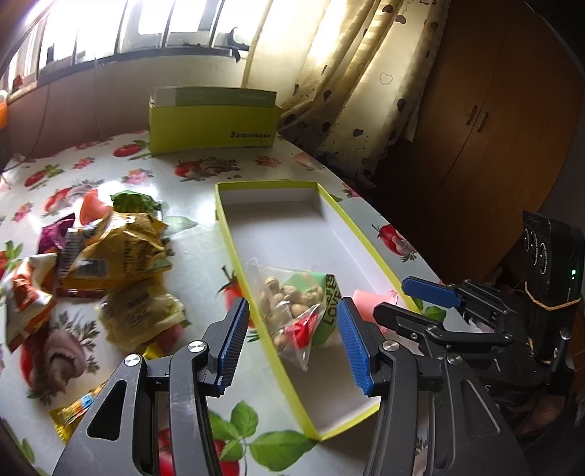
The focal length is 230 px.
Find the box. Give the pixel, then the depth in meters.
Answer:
(212, 125), 0.367 meters

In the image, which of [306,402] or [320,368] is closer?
[306,402]

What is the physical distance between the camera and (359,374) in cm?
7.5

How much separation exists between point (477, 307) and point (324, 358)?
5.68 inches

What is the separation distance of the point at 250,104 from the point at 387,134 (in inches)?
26.32

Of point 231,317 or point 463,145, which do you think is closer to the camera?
point 231,317

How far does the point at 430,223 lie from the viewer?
32.84 inches

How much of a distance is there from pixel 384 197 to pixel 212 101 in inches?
35.19

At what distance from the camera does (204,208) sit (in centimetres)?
27.4

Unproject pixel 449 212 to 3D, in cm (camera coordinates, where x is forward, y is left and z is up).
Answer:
(75.4, -65.1, 13.7)

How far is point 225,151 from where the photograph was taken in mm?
409

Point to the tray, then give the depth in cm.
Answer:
(366, 242), 25.9 cm

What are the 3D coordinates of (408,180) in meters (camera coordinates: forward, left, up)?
(0.875, -0.525, 0.294)

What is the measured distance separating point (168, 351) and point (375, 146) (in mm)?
973

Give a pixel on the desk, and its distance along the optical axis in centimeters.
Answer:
(121, 172), 28.4 centimeters

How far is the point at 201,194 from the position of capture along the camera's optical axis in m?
0.292

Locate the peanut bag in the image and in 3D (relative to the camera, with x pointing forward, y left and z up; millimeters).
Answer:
(298, 306), at (154, -5, -42)

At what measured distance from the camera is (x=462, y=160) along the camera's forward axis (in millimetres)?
649

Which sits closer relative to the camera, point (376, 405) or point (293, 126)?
point (376, 405)

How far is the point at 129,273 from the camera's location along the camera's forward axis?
14.2 centimetres

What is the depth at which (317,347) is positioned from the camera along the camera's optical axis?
0.184 meters
